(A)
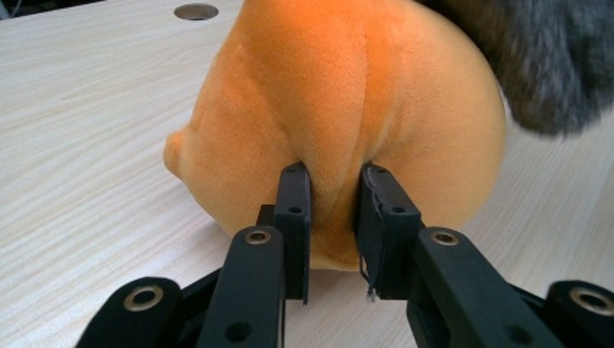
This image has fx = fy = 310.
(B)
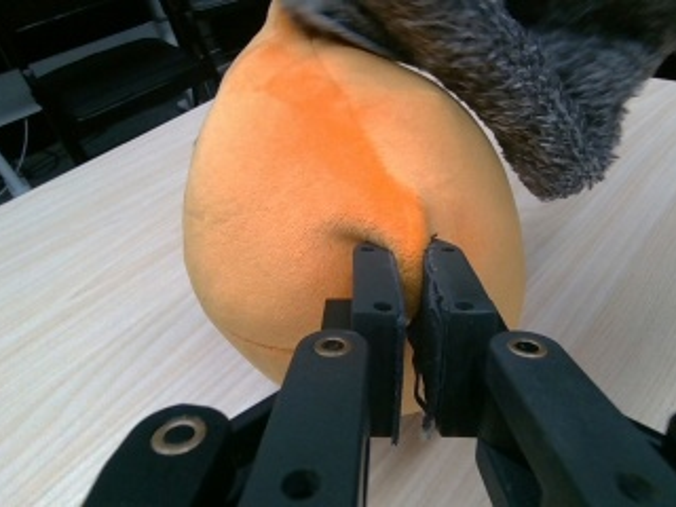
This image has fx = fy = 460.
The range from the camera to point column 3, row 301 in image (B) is 0.292 m.
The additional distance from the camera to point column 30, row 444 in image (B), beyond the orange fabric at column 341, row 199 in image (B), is 0.109 m.
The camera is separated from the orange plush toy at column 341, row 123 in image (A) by 0.090 m.
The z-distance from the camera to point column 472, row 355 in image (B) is 0.077 m.
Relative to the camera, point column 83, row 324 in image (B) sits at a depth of 0.264 m.
